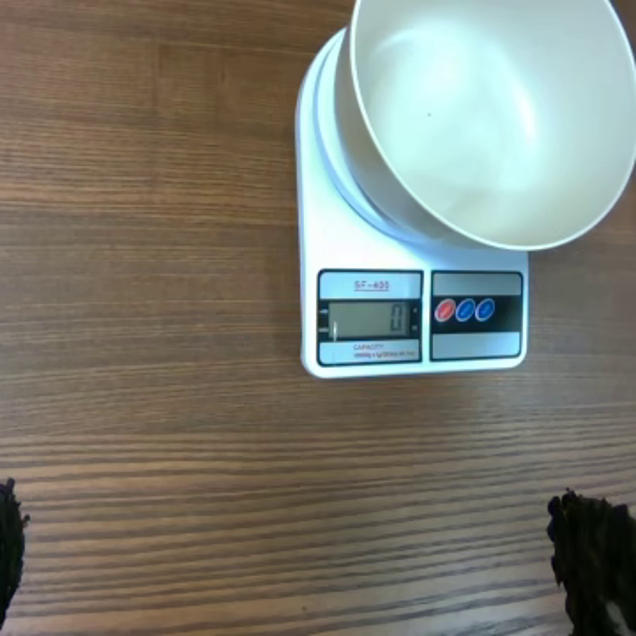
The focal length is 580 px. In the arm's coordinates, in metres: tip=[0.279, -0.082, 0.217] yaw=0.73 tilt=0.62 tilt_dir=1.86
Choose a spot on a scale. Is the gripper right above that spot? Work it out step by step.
Scale: at (412, 301)
Spot straight below the gripper: (174, 419)
Offset right in the image ~ 0.135 m
Offset up in the image ~ 0.070 m
Image right, in the arm's axes = (cos(yaw), sin(yaw)) = (cos(0.73), sin(0.73)) = (0.745, 0.667)
Image up, in the arm's axes = (-sin(yaw), cos(yaw)) = (-0.667, 0.745)
Move = offset right * image right + offset up * image up = 0.135 * (0.745, 0.667) + 0.070 * (-0.667, 0.745) = (0.054, 0.142) m
Target = tip + move = (0.279, -0.082) + (0.054, 0.142) = (0.333, 0.060) m
Length of the move = sqrt(0.054**2 + 0.142**2) = 0.152 m
Lined up (within 0.02 m)? 0.152 >= 0.02, so no
